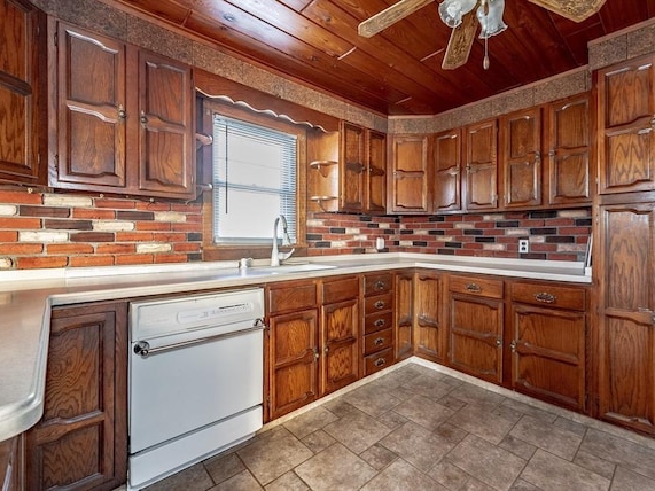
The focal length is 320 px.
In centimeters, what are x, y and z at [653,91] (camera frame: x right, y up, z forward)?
(182, 86, 170)

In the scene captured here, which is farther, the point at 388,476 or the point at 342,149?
the point at 342,149

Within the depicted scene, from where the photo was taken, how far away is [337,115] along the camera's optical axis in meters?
2.85

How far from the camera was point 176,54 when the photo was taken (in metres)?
1.96

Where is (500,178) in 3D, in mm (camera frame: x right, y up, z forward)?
(1451, 559, 2617)

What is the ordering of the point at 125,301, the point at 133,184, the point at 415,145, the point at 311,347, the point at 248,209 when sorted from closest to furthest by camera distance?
the point at 125,301, the point at 133,184, the point at 311,347, the point at 248,209, the point at 415,145

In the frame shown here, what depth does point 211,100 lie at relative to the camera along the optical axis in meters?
2.29

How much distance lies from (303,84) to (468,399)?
274 cm

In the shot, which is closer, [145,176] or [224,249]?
[145,176]

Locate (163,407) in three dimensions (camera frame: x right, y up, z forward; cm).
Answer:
(-79, -79, 160)

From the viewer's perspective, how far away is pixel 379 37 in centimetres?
198

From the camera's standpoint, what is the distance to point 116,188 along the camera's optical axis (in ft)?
5.74

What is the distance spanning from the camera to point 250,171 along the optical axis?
256cm

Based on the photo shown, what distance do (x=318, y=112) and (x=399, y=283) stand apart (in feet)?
5.31

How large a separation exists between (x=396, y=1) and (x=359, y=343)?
2218 mm

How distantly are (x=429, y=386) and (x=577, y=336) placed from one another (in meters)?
1.10

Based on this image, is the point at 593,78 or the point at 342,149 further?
the point at 342,149

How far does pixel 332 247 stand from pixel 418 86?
1.57 meters

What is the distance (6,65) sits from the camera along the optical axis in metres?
1.39

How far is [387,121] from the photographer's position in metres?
3.23

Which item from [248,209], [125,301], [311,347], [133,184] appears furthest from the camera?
[248,209]

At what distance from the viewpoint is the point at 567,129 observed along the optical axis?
2.26 meters

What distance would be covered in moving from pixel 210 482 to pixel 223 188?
178 centimetres
